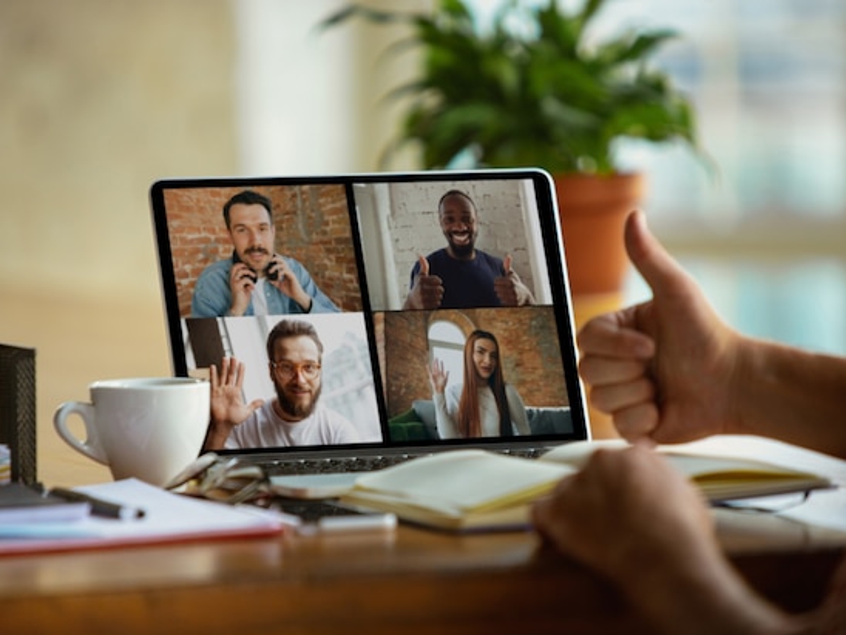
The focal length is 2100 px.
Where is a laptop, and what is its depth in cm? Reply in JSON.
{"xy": [375, 314], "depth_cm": 146.9}
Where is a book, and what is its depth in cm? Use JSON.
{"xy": [531, 479], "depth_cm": 124.7}
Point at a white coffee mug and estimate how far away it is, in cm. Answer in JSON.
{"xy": [141, 425], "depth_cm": 135.2}
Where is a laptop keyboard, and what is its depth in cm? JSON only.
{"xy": [362, 462], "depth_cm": 141.4}
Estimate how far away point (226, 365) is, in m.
1.453
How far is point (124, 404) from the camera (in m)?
1.354
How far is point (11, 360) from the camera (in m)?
1.370
